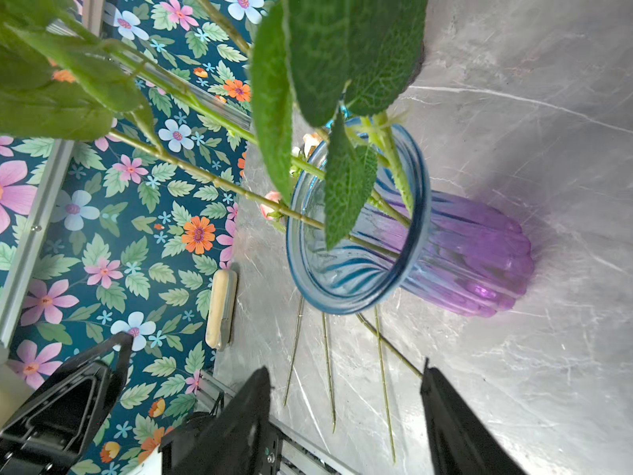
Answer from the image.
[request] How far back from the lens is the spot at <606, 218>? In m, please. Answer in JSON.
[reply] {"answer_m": 0.206}
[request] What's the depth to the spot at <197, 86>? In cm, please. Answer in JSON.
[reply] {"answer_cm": 81.0}
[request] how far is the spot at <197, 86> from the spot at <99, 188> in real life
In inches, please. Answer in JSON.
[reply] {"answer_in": 14.5}
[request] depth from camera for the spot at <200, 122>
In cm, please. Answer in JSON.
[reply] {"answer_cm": 86.1}
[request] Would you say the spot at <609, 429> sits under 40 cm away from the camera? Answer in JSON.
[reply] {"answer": true}
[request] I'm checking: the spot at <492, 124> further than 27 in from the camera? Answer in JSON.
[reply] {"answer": false}
